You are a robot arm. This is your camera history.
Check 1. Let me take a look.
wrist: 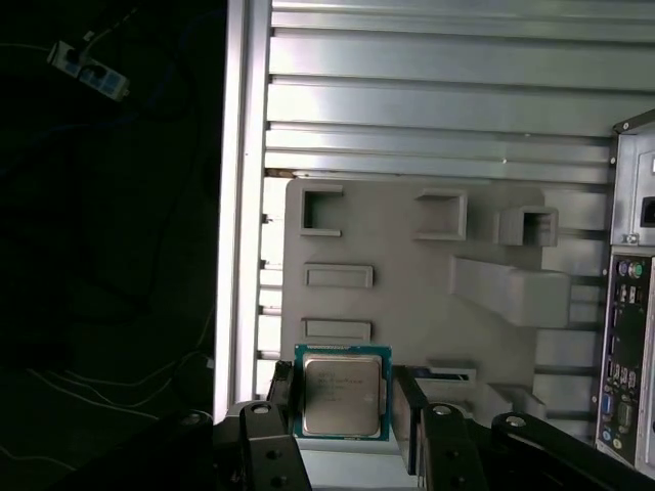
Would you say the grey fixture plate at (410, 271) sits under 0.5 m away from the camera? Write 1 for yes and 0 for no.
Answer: 1
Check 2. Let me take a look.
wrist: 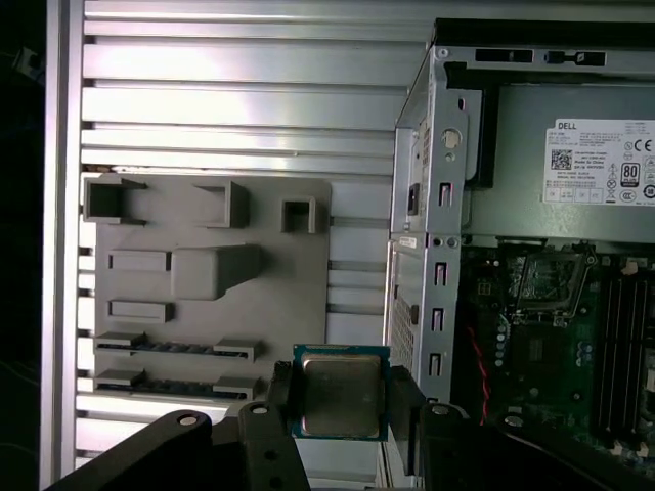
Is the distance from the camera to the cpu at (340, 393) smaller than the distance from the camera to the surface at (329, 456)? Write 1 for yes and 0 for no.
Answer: 1
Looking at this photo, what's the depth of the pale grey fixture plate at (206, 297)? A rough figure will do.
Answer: About 0.23 m.
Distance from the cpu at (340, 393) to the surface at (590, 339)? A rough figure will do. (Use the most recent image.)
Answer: Close to 0.29 m.
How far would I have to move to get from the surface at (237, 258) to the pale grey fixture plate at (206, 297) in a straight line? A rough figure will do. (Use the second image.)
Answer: Close to 0.06 m.
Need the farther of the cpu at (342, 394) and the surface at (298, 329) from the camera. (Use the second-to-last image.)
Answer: It's the surface at (298, 329).
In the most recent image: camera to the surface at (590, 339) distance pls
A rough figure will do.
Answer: Its depth is about 0.34 m.
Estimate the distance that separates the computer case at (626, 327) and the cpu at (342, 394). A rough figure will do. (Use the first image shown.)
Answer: Best guess: 0.27 m.
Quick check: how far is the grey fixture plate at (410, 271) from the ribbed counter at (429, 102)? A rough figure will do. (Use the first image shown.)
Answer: Roughly 0.14 m.
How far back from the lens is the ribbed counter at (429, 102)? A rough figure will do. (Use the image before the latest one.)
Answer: It's 0.34 m away.
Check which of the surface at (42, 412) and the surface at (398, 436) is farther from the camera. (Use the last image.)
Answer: I think the surface at (42, 412).
